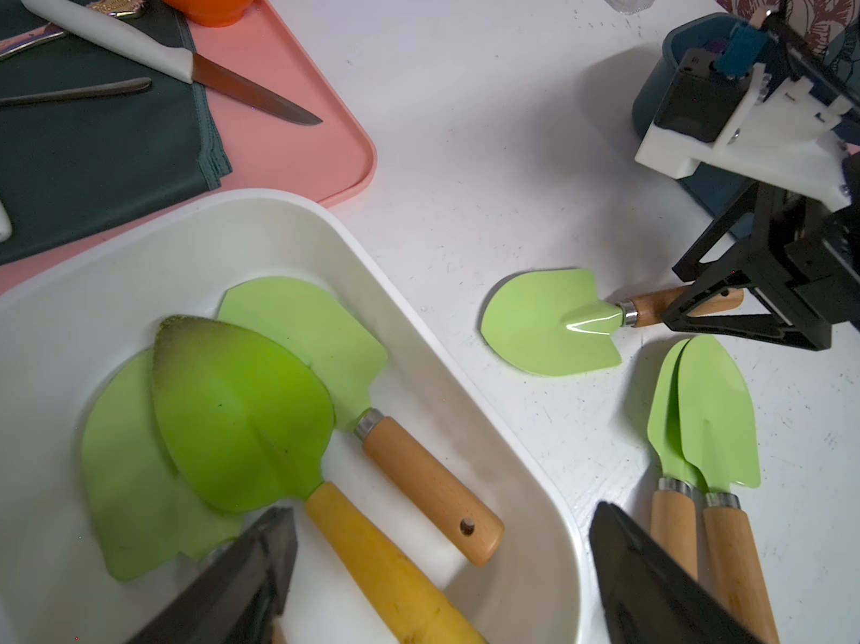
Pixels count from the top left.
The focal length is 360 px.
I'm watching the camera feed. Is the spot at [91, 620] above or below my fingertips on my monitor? below
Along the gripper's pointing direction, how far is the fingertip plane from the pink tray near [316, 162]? 0.226 meters
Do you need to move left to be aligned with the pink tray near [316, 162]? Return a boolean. true
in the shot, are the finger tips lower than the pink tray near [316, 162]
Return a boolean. true
